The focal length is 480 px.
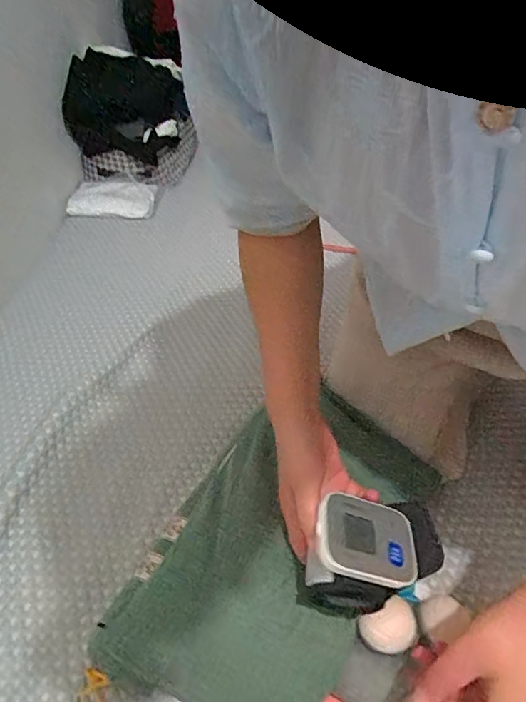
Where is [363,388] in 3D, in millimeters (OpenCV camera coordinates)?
(133, 49, 634)

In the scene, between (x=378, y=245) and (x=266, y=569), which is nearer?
(x=378, y=245)

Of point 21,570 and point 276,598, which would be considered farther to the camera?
point 21,570

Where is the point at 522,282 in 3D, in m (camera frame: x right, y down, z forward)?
(0.141, -0.037, 0.261)

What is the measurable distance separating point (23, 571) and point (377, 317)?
0.510 m

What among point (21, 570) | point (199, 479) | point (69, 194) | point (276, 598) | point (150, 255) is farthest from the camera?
point (69, 194)

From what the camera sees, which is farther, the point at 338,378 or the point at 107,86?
the point at 107,86

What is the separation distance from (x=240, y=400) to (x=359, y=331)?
24.2 cm

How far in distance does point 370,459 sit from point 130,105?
1.319 metres

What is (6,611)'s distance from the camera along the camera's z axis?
532 mm

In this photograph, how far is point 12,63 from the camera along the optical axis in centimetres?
110.1

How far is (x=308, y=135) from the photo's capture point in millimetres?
296

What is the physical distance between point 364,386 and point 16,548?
0.477 m

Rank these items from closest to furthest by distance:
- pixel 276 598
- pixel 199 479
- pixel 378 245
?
1. pixel 378 245
2. pixel 276 598
3. pixel 199 479

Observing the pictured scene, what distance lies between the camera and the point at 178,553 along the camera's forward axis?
0.475m

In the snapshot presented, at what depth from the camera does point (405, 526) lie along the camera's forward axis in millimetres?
403

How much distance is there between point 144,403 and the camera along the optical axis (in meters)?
0.773

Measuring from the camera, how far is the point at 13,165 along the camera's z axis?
1.044 m

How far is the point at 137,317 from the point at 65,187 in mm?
588

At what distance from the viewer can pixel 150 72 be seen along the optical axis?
144.0cm

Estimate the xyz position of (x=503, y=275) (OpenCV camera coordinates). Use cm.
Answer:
(13.3, -4.2, 26.5)

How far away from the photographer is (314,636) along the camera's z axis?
1.367 feet

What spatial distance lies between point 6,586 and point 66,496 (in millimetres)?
122
